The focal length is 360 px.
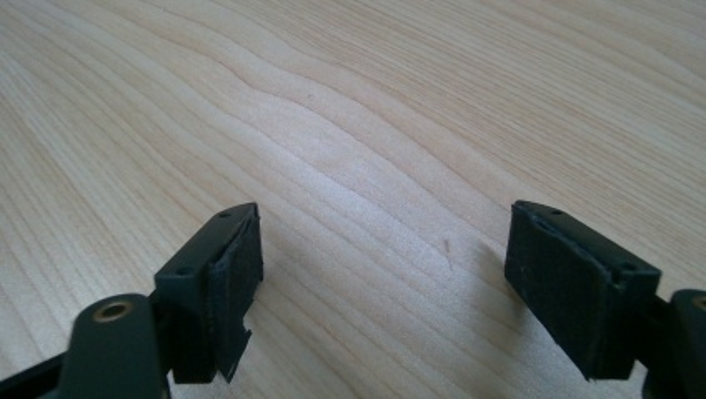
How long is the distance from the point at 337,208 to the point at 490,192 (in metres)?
0.050

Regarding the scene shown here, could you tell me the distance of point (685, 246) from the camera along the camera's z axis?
10.9 cm

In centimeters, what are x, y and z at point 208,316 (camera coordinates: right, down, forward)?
(-2.4, 2.0, 6.1)

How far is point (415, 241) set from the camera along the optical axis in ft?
0.360

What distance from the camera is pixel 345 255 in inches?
4.23

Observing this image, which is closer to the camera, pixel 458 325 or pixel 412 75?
pixel 458 325

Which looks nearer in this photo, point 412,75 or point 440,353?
point 440,353

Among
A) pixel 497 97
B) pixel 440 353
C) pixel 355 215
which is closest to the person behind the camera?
pixel 440 353

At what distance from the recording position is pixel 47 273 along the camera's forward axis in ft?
0.341

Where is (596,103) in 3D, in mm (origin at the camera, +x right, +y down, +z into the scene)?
(94, -37, 139)

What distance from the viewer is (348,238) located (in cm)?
11.0

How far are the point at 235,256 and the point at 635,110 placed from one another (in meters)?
0.153

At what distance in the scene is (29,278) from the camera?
10.3 cm

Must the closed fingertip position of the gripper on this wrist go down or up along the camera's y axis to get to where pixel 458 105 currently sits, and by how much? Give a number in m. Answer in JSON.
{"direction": "up", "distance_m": 0.042}

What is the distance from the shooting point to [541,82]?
5.68 inches

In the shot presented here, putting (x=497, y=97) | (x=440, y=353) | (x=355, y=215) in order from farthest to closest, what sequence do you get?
1. (x=497, y=97)
2. (x=355, y=215)
3. (x=440, y=353)

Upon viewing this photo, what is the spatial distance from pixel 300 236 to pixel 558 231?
2.71 inches

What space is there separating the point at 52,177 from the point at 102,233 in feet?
0.103

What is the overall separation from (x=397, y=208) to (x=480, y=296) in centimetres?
3.6

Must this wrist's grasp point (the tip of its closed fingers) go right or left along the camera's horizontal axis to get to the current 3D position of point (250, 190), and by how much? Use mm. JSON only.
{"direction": "left", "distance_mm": 42}

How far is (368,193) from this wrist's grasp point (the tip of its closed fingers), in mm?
11

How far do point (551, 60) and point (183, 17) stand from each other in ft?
0.534

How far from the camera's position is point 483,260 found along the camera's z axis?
107mm

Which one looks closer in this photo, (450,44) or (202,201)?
(202,201)

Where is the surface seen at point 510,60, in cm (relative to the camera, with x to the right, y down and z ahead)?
(6.6, -5.8, 15.1)

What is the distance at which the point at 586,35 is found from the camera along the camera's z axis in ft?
0.522

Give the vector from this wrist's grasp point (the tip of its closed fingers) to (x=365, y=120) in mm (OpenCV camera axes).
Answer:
(-4, -36, 21)
